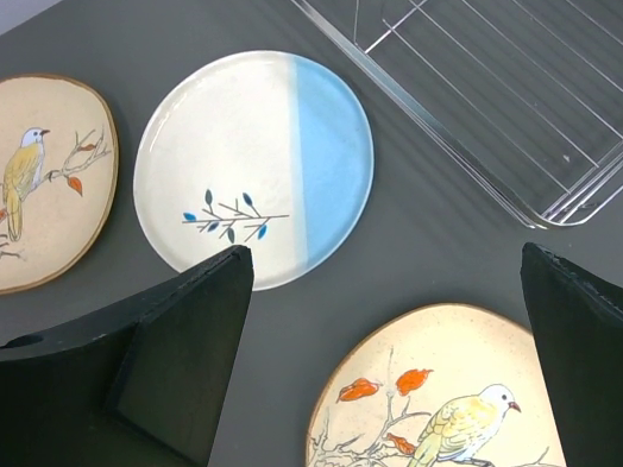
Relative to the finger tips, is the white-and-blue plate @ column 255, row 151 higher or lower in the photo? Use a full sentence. The white-and-blue plate @ column 255, row 151 is higher in the photo.
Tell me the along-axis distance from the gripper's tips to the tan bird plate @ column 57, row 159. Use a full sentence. Projected onto the approach axis, the distance from the fingertips to the tan bird plate @ column 57, row 159 comes to 8.1 inches.
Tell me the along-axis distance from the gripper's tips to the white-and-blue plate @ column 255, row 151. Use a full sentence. Projected onto the approach axis, the distance from the fingertips to the white-and-blue plate @ column 255, row 151 comes to 7.9 inches.
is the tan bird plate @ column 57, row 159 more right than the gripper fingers No
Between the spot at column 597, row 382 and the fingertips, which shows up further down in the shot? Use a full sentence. In the shot, the spot at column 597, row 382 appears further down.
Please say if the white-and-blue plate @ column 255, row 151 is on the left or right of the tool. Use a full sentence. The side of the gripper that the white-and-blue plate @ column 255, row 151 is on is the left.
